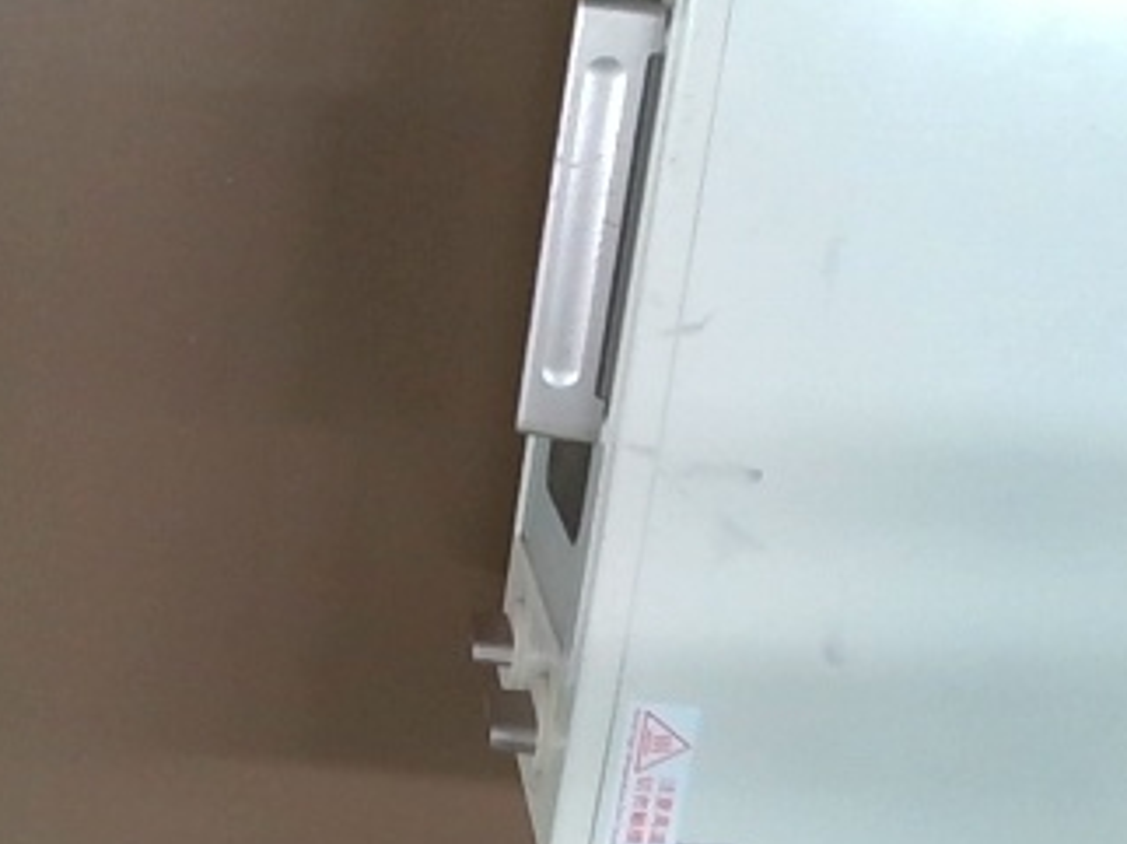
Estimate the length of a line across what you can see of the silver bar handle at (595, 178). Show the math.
Physical size ≈ 13.2 cm
Endpoints: (556, 437), (623, 1)
Size in the image = √((623 − 556)² + (437 − 1)²) = 441 px
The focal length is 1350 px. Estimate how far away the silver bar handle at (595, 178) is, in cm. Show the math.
Depth = focal length × physical size ÷ size in the image = 1350 × 13.2 ÷ 441 = 40.4 cm
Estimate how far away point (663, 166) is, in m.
0.39
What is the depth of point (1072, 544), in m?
0.41
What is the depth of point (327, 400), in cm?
61.0
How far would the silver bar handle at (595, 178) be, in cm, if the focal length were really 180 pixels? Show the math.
Depth = focal length × physical size ÷ size in the image = 180 × 13.2 ÷ 441 = 5.4 cm
